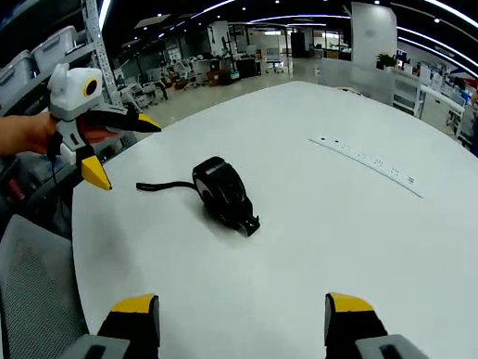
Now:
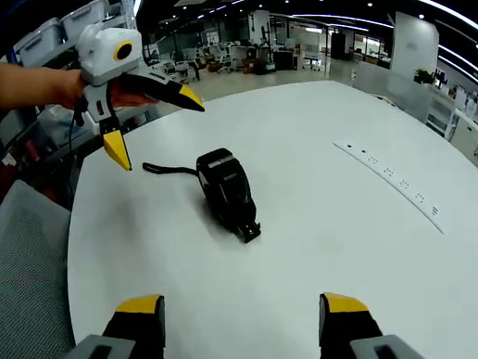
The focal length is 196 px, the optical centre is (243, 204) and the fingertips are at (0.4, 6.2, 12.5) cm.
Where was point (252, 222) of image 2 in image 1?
[251, 216]
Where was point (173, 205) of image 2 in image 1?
[174, 216]
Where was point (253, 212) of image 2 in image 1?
[250, 208]
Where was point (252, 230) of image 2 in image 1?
[252, 223]
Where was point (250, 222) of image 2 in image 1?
[249, 217]
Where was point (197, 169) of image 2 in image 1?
[194, 178]
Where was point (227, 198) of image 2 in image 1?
[227, 198]
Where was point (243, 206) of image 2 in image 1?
[241, 204]
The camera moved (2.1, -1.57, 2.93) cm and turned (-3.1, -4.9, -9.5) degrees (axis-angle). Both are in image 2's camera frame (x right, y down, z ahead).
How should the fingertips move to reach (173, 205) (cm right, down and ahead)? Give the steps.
Same point in image 1: (174, 216)
Lens distortion: small
Without the rotation = (174, 216) rotated by (3.1, 4.9, 9.5) degrees = (192, 195)
Parallax in x = 192 - 173 = 19 px
Pixels from centre = 192 - 243 = -51 px
Depth = (focal length * move right - pixels from centre * move ahead) / parallax = (196 * 2.1 - (-51) * 2.93) / 19 = (411.6 - (-149.43)) / 19 = 561.03 / 19 = 29.5 cm
Right of the camera ≈ -10.9 cm
Down from the camera ≈ 0.1 cm
From the fingertips = (right, down, depth) - fingertips = (-10.9, 0.1, 29.5) - (0.4, 6.2, 12.5) = (-11.3, -6.1, 17.0) cm
Between the fingers? no
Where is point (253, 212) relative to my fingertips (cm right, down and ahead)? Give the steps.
Same point in image 1: (250, 208)
Lens distortion: small
Without the rotation = (250, 208) rotated by (3.1, 4.9, 9.5) degrees = (267, 200)
Parallax in x = 267 - 253 = 14 px
Pixels from centre = 267 - 243 = 24 px
Depth = (focal length * move right - pixels from centre * move ahead) / parallax = (196 * 2.1 - 24 * 2.93) / 14 = (411.6 - 70.32) / 14 = 341.28 / 14 = 24.4 cm
Right of the camera = (x - centre x) * depth / focal length = (253 - 243) * 24.4 / 196 = 1.2 cm
Down from the camera = (y - centre y) * depth / focal length = (212 - 204) * 24.4 / 196 = 1.0 cm
From the fingertips = (right, down, depth) - fingertips = (1.2, 1.0, 24.4) - (0.4, 6.2, 12.5) = (0.8, -5.2, 11.9) cm
Between the fingers? no
